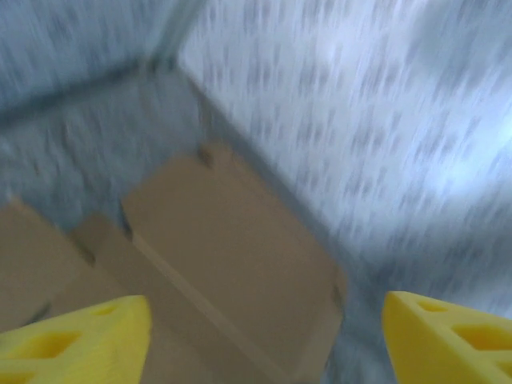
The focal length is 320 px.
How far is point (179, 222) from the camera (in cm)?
40.1
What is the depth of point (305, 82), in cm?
43.9
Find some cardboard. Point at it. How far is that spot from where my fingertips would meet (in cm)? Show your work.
Where the fingertips would meet: pixel (264, 310), depth ≈ 9.3 cm
Cardboard: pixel (234, 272), depth ≈ 41.5 cm
Ahead = object depth - fingertip depth = 41.5 - 9.3 = 32.2 cm
Right of the fingertips ≈ -3.6 cm
Down from the fingertips ≈ 7.1 cm
Total distance = √(ahead² + right² + down²) = √(32.2² + (-3.6)² + 7.1²) = 33.2 cm
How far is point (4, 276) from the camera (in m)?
0.283
